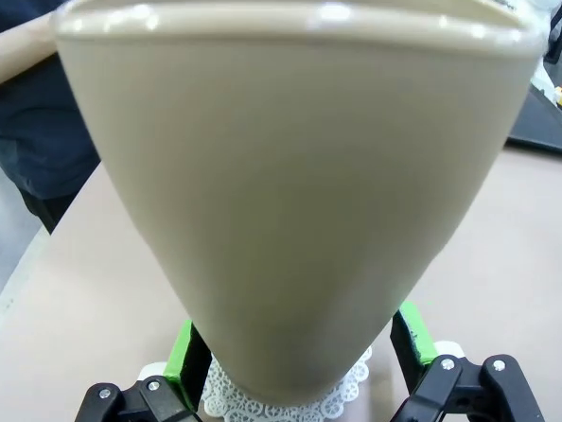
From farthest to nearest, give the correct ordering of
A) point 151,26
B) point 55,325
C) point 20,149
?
point 20,149
point 55,325
point 151,26

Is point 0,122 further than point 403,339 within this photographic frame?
Yes

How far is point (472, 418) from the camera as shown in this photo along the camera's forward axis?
0.08 metres

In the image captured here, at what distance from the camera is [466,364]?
89mm

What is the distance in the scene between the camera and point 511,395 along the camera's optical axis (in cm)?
6.6

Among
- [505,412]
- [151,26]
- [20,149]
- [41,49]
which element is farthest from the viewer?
[20,149]

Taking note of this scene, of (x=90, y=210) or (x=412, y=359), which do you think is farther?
(x=90, y=210)

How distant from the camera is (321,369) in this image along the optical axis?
0.343 feet

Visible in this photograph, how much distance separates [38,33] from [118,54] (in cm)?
42.3

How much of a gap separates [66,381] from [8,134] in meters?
0.41

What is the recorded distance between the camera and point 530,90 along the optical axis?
44.1 cm

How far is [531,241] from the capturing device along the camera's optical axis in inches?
8.46

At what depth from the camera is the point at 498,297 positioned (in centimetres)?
18.2

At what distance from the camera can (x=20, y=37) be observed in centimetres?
28.9

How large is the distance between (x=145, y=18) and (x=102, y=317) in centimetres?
17.8

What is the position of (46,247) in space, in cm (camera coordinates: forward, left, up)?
(20.7, 17.1, -2.6)

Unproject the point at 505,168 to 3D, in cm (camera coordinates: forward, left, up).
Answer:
(28.0, -21.8, 4.2)

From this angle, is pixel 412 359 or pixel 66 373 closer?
pixel 412 359

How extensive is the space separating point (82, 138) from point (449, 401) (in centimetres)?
53.8

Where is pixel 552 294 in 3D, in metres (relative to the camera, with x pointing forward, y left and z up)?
(0.180, -0.190, -0.058)

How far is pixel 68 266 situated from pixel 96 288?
0.03m

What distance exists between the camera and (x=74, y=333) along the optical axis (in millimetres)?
162

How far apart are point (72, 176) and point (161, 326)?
1.329 feet
